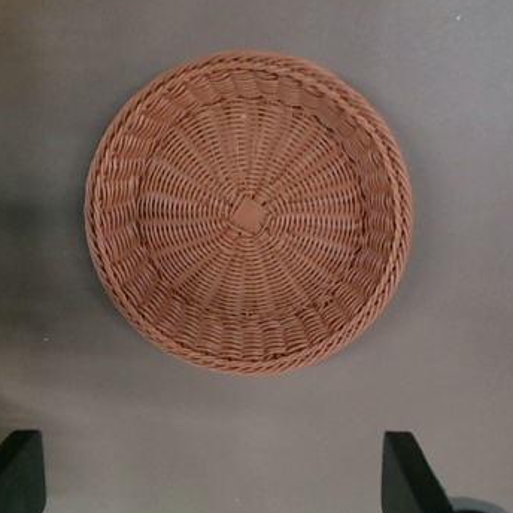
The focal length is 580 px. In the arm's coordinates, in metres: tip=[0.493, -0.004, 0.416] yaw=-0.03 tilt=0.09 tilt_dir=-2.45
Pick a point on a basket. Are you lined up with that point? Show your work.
Basket: pixel (249, 211)
Spot straight below the gripper: (274, 214)
Error right in the picture ~ -0.024 m
Error up in the picture ~ 0.002 m
Picture right, in the arm's axes = (cos(yaw), sin(yaw)) = (cos(-0.03), sin(-0.03)) = (1.000, -0.030)
Picture up, in the arm's axes = (-sin(yaw), cos(yaw)) = (0.030, 1.000)
Move = error right * picture right + error up * picture up = -0.024 * (1.000, -0.030) + 0.002 * (0.030, 1.000) = (-0.024, 0.003) m
Target = tip + move = (0.493, -0.004) + (-0.024, 0.003) = (0.469, -0.001) m
Length of the move = sqrt((-0.024)**2 + 0.003**2) = 0.024 m
Lined up (within 0.02 m)? 0.024 >= 0.02, so no
